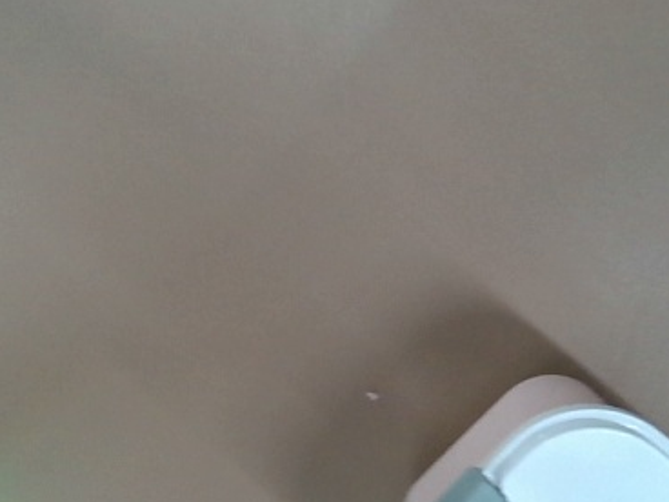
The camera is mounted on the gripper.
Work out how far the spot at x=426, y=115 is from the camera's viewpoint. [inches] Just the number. 20.9
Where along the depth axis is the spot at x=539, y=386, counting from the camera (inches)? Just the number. 19.9
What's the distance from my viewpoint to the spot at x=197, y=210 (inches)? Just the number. 22.2
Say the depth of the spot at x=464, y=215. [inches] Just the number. 21.3
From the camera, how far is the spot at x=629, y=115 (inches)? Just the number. 20.3
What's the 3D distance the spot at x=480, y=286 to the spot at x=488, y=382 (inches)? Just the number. 3.2
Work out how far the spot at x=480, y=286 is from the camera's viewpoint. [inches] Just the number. 21.6
